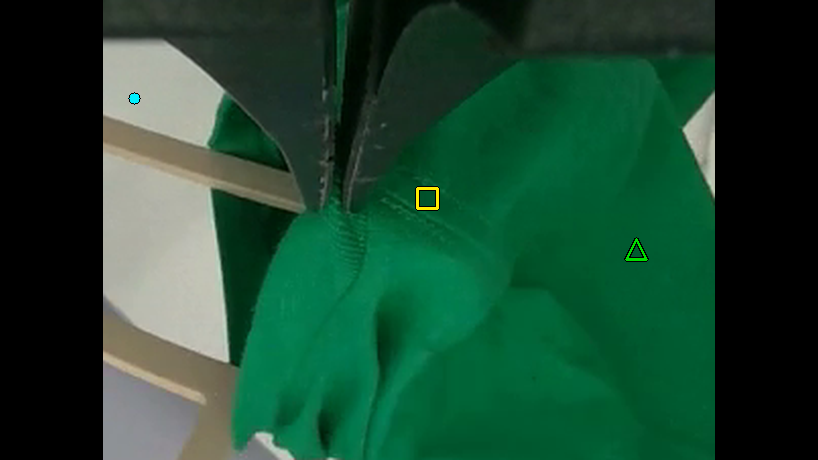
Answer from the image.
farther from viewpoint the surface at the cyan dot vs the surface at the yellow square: surface at the cyan dot
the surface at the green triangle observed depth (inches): 8.7
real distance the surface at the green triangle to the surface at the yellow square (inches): 3.0
